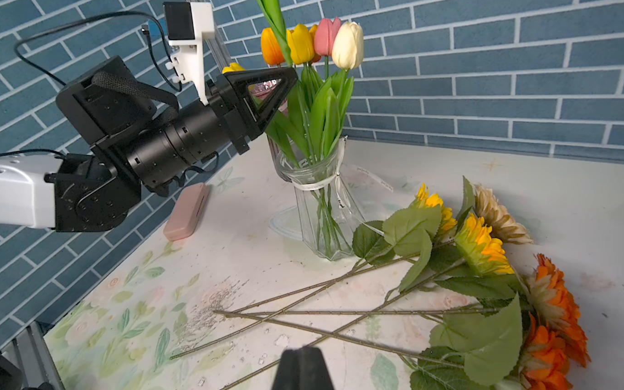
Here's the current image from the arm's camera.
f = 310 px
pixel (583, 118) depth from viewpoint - 50 cm
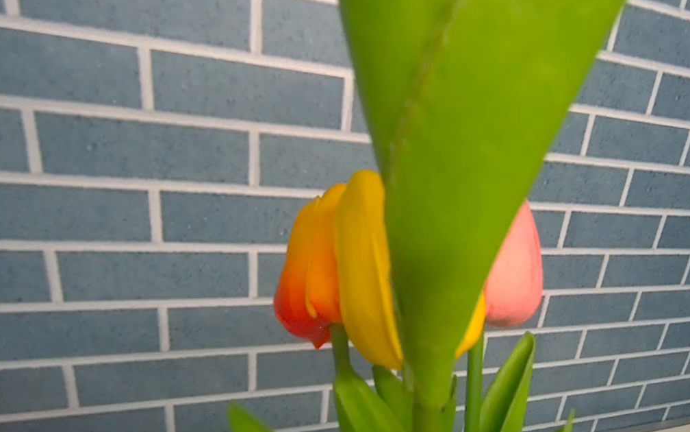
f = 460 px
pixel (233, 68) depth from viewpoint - 32 cm
